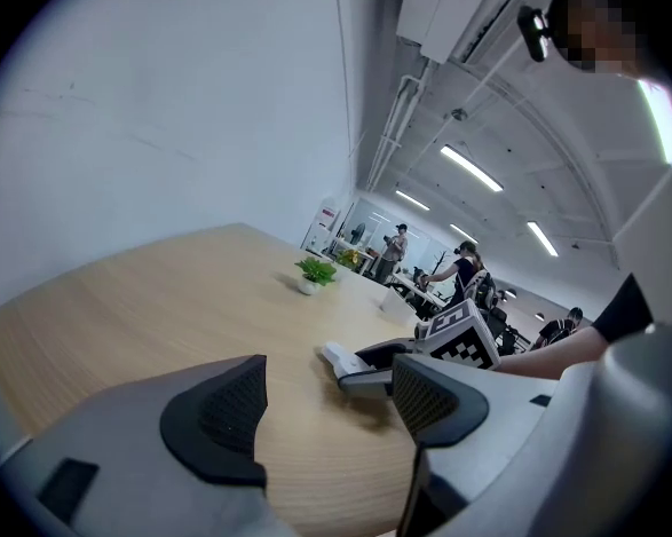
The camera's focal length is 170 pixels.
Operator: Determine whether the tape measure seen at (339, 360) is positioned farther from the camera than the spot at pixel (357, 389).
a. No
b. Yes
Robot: b.
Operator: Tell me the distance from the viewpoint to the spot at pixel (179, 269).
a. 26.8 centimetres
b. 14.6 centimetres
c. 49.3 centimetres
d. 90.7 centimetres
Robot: a.
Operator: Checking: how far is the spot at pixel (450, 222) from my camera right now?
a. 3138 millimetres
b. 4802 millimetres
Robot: b.
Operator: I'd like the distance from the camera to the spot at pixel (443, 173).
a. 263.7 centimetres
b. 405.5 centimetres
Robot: b.
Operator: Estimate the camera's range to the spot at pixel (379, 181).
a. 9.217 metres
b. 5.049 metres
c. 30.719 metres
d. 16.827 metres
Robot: b.
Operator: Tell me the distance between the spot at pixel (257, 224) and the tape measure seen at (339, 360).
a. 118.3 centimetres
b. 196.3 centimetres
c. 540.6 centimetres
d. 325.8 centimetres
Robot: a.
